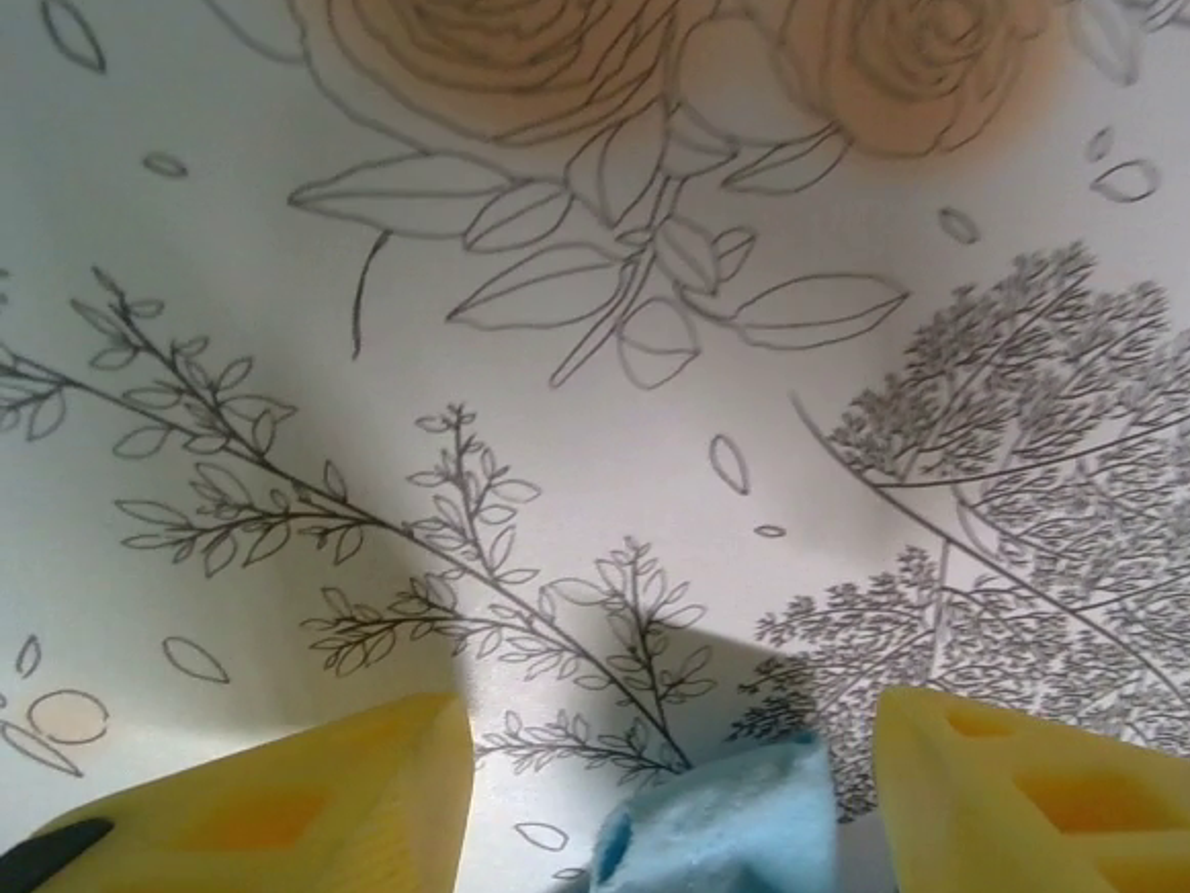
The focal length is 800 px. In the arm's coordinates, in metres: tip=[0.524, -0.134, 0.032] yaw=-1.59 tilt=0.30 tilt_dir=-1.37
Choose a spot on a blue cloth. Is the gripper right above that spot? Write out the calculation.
Blue cloth: pixel (715, 832)
Spot straight below the gripper: (653, 668)
Error right in the picture ~ 0.004 m
Error up in the picture ~ -0.017 m
Picture right, in the arm's axes = (cos(yaw), sin(yaw)) = (cos(-1.59), sin(-1.59)) = (-0.019, -1.000)
Picture up, in the arm's axes = (-sin(yaw), cos(yaw)) = (1.000, -0.019)
Move = error right * picture right + error up * picture up = 0.004 * (-0.019, -1.000) + (-0.017) * (1.000, -0.019) = (-0.017, -0.004) m
Goal = tip + move = (0.524, -0.134) + (-0.017, -0.004) = (0.507, -0.138) m
Length of the move = sqrt((-0.017)**2 + (-0.004)**2) = 0.017 m
Lined up (within 0.02 m)? 0.017 < 0.02, so yes
